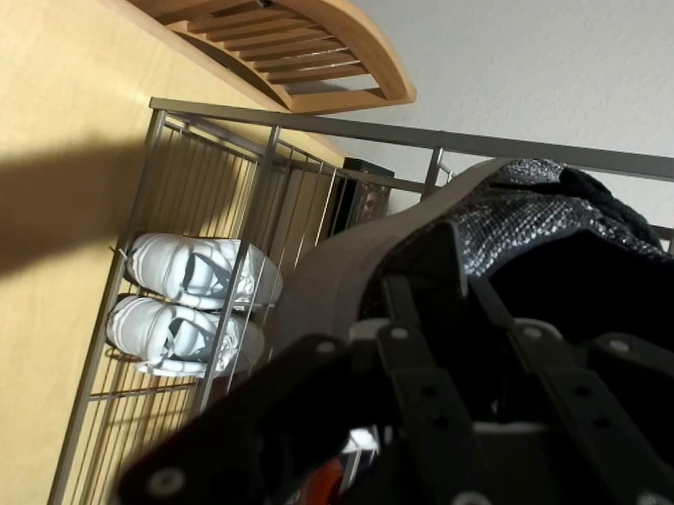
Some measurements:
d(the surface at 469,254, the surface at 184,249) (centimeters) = 57.1
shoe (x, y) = 518,225
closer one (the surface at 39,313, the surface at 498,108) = surface at 39,313
